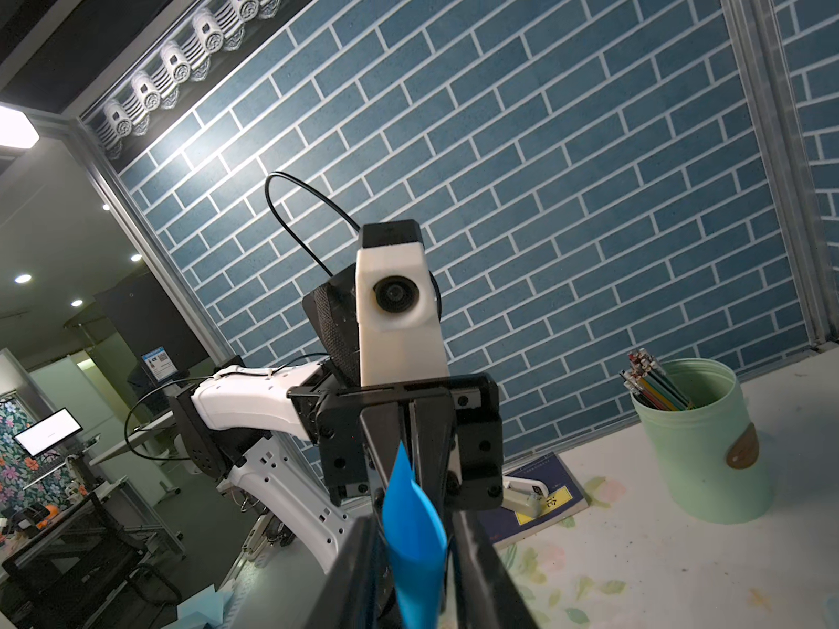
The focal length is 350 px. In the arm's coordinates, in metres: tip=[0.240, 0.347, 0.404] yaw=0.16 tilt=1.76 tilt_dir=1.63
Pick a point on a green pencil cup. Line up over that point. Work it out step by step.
Green pencil cup: pixel (703, 441)
Going straight down, the gripper lands at: (408, 527)
Gap right in the picture ≈ 0.230 m
Gap up in the picture ≈ 0.272 m
Picture right, in the arm's axes = (cos(yaw), sin(yaw)) = (cos(0.16), sin(0.16)) = (0.987, 0.159)
Picture up, in the arm's axes = (-sin(yaw), cos(yaw)) = (-0.159, 0.987)
Move = gap right * picture right + gap up * picture up = 0.230 * (0.987, 0.159) + 0.272 * (-0.159, 0.987) = (0.184, 0.305) m
Goal = tip + move = (0.240, 0.347) + (0.184, 0.305) = (0.424, 0.652) m
Length of the move = sqrt(0.184^2 + 0.305^2) = 0.356 m
Lined up to begin with (within 0.02 m)? 0.356 >= 0.02, so no
